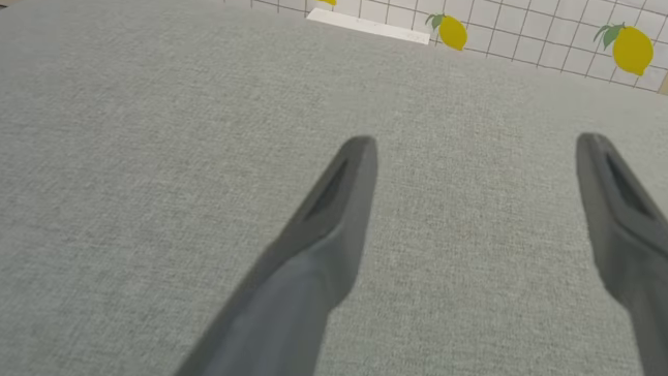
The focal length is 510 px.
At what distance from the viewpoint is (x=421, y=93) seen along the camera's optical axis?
329 millimetres

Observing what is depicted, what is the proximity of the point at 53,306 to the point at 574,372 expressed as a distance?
0.188 meters

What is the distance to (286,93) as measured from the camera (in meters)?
0.315

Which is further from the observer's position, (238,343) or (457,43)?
(457,43)

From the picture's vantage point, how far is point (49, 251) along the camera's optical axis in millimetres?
222

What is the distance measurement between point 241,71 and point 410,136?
116 millimetres

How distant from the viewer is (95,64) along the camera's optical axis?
325 millimetres

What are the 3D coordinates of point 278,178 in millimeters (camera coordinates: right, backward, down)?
(-25, -258, -6)

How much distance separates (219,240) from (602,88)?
0.300 metres

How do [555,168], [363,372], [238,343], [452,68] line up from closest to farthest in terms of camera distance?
[238,343] < [363,372] < [555,168] < [452,68]

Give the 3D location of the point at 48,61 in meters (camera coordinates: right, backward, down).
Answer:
(-0.163, -0.327, -0.075)

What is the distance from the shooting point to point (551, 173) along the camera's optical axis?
0.897 ft

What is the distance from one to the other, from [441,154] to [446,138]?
17 millimetres

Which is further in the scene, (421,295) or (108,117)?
(108,117)

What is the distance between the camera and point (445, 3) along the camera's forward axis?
2.699 feet

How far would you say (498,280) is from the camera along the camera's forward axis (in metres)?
0.218

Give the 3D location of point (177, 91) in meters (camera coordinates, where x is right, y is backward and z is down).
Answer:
(-0.087, -0.309, -0.056)

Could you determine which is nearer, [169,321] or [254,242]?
[169,321]

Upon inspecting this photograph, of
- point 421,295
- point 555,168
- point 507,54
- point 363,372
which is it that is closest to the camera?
point 363,372

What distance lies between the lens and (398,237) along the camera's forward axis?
234 millimetres

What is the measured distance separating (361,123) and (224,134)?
0.073 m

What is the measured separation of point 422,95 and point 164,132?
0.495 ft

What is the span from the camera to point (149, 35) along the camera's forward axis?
1.182 feet
